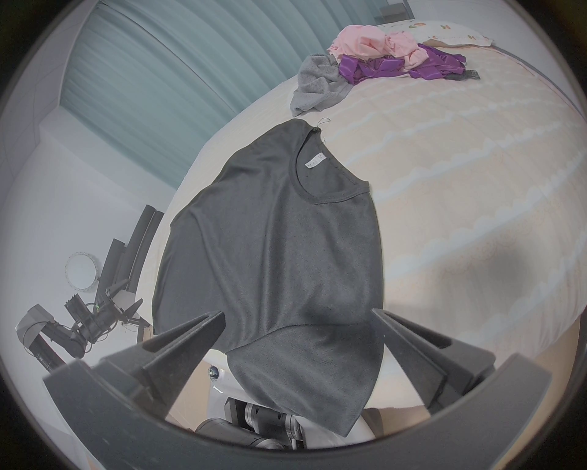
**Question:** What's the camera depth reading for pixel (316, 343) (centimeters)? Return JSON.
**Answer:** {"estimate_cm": 12.0}

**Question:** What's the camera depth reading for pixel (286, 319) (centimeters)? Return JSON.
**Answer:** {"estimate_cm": 14.5}

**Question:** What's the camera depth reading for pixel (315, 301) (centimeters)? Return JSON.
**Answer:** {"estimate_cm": 13.9}

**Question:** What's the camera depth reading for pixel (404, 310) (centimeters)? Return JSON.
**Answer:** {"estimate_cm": 10.1}

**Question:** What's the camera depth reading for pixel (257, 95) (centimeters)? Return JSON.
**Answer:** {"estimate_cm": 113.3}

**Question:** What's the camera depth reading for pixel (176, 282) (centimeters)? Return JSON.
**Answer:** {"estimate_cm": 33.0}

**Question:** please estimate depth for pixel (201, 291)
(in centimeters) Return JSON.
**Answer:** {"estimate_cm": 25.1}

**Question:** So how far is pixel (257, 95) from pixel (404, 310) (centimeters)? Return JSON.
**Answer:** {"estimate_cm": 172.8}

